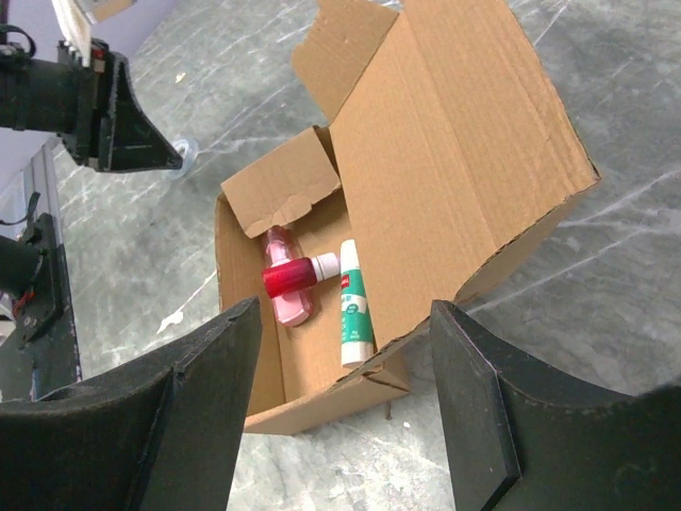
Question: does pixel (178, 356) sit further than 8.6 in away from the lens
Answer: No

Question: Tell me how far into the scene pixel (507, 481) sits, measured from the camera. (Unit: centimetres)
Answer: Somewhere near 7.0 cm.

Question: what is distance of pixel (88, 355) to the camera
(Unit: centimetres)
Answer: Approximately 46.9 cm.

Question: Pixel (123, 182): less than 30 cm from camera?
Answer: No

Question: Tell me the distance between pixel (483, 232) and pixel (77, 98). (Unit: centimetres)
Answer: Estimated: 35.5 cm.

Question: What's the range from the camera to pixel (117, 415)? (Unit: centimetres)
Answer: Its depth is about 6.5 cm.

